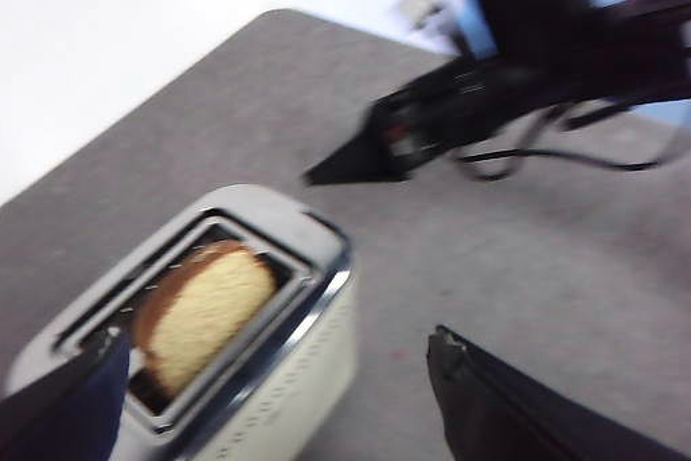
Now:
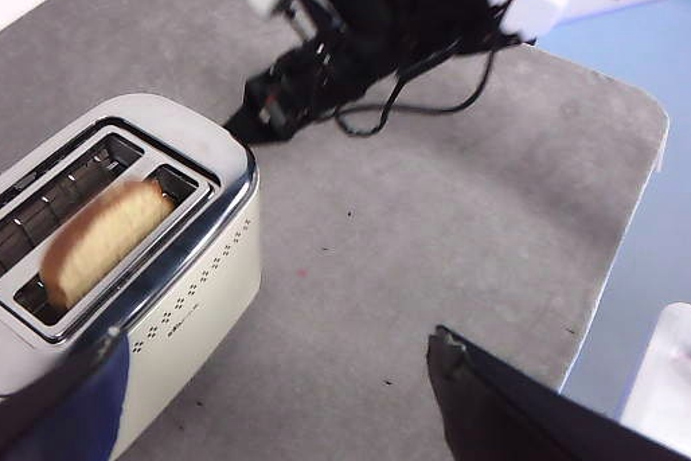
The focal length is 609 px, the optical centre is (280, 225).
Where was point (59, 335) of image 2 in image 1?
[166, 425]
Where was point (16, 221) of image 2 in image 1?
[129, 309]
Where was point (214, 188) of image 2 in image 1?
[309, 275]
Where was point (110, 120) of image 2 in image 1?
[213, 211]
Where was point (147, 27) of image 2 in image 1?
[243, 114]
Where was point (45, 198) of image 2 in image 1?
[154, 286]
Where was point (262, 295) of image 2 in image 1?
[358, 379]
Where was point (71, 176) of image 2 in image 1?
[178, 265]
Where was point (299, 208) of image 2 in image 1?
[393, 288]
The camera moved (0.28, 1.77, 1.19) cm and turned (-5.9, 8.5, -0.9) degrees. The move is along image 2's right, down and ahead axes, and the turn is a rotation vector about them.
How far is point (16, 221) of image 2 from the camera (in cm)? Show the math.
In image 1: (129, 309)
Lens distortion: small
Corrected for the turn = (129, 309) rotated by (5.9, -8.5, 0.9) degrees = (30, 245)
Parallax in y = 245 - 221 = 24 px
Pixels from centre = 245 - 225 = 20 px
Depth = (focal length * move down - pixels from centre * move ahead) / parallax = (609 * 1.77 - 20 * 1.19) / 24 = (1077.93 - 23.8) / 24 = 1054.13 / 24 = 43.9 cm
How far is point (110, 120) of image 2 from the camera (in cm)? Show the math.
In image 1: (213, 211)
Lens distortion: small
Corrected for the turn = (213, 211) rotated by (5.9, -8.5, 0.9) degrees = (119, 145)
Parallax in y = 145 - 120 = 25 px
Pixels from centre = 145 - 225 = -80 px
Depth = (focal length * move down - pixels from centre * move ahead) / parallax = (609 * 1.77 - (-80) * 1.19) / 25 = (1077.93 - (-95.2)) / 25 = 1173.13 / 25 = 46.9 cm
